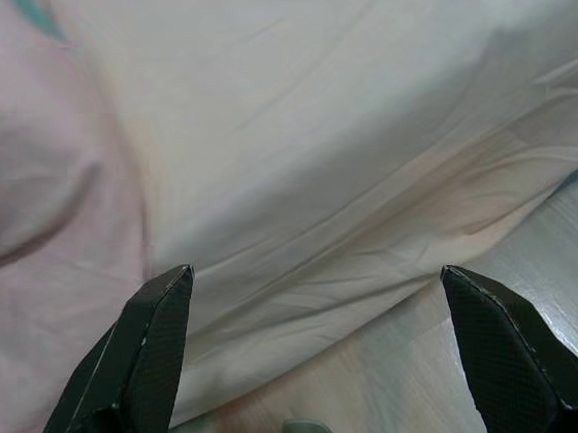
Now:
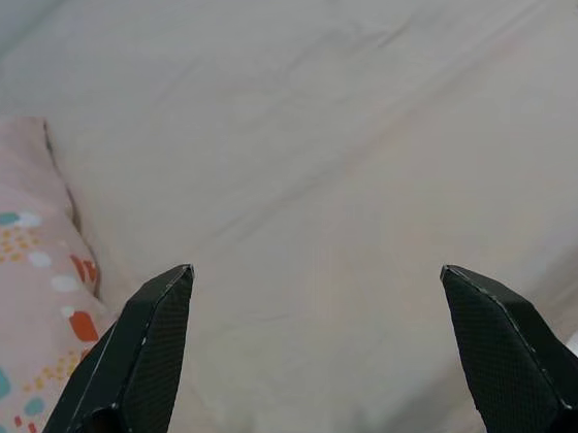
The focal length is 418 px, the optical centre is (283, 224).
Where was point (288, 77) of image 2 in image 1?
out of view
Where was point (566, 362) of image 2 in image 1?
on the gripper
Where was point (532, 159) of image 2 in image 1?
out of view
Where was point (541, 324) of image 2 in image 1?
on the gripper
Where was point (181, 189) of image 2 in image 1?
out of view
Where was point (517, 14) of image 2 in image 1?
out of view
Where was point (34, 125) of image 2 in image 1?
out of view
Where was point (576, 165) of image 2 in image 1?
out of view
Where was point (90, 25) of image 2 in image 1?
out of view
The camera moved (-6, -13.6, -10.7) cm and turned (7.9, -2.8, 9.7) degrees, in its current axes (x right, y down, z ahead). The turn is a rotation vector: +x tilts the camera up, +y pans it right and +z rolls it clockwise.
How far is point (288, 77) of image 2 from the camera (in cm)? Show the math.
Same point in image 1: out of view, so can't triangulate
Depth ≈ 51.5 cm
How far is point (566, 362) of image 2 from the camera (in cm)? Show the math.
Same point in image 1: it moves with the camera, so can't triangulate
Depth ≈ 7.3 cm
